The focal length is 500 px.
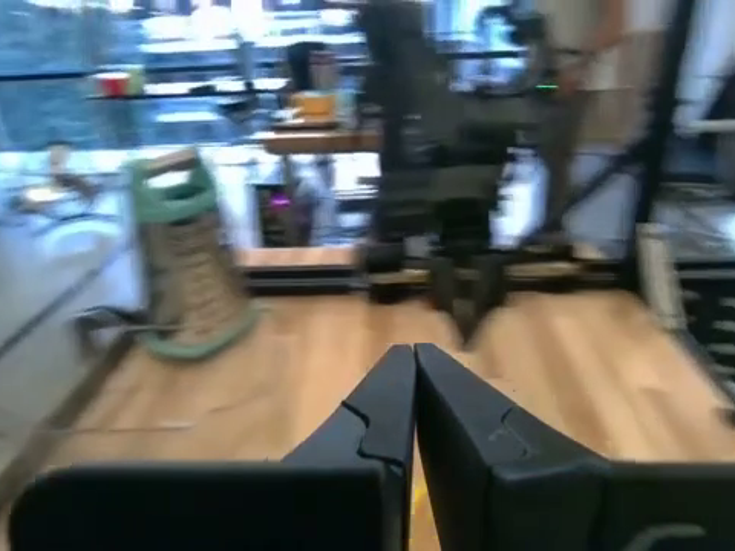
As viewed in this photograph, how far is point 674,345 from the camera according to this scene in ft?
2.026

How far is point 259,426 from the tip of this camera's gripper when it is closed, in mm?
460

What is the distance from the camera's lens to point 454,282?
40.0 cm

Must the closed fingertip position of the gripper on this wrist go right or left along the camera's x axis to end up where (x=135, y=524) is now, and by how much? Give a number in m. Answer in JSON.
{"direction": "left", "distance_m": 0.027}

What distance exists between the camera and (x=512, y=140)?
0.415 metres

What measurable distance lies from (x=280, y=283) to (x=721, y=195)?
213.9 cm

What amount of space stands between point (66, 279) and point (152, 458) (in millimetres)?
2732

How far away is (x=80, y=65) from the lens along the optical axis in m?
4.186

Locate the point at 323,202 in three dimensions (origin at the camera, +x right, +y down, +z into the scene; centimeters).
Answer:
(-25.4, -42.3, 289.8)

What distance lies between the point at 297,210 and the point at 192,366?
63.56 inches

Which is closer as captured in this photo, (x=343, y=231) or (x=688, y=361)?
(x=688, y=361)

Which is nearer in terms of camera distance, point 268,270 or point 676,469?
point 676,469

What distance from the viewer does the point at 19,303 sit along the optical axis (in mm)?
2552

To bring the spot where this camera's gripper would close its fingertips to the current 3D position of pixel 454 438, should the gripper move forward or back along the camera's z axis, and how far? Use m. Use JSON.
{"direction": "back", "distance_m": 0.037}

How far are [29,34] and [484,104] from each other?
509.5 cm

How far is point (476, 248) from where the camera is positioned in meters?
0.410

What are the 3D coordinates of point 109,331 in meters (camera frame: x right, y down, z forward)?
(-0.355, 0.077, 0.679)

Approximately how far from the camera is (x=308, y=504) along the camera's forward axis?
0.035 meters

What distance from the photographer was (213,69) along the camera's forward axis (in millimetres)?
3981

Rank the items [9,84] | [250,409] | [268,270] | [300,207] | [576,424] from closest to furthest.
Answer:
[576,424] → [250,409] → [268,270] → [300,207] → [9,84]

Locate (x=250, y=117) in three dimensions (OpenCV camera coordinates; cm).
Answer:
(-94.7, -128.2, 402.1)

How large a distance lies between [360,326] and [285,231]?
1.647m

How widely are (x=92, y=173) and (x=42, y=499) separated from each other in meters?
3.947

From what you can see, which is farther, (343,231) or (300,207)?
(343,231)

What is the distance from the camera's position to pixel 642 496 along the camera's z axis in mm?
35

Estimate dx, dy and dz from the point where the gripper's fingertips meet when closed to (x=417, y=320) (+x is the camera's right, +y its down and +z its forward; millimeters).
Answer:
(60, 44, 591)

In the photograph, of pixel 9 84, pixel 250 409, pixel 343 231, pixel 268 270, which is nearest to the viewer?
pixel 250 409
